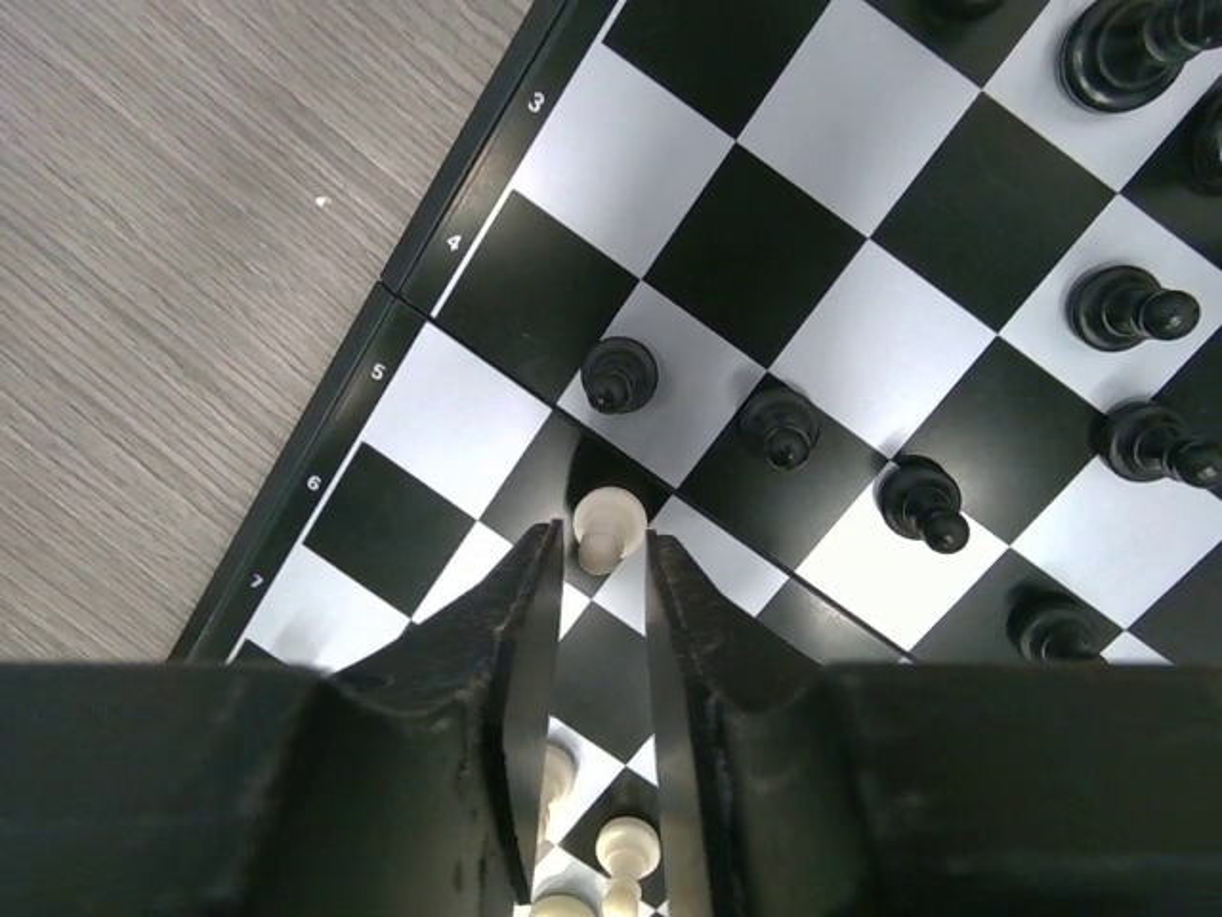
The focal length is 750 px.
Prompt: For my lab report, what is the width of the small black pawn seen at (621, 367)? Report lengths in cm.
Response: It's about 1.5 cm across.

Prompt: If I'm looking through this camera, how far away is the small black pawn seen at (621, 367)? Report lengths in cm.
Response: I'd say 14.4 cm.

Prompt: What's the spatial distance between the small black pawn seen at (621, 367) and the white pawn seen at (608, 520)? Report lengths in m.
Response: roughly 0.032 m

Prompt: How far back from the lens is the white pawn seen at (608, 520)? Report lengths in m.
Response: The camera is 0.155 m from the white pawn seen at (608, 520).

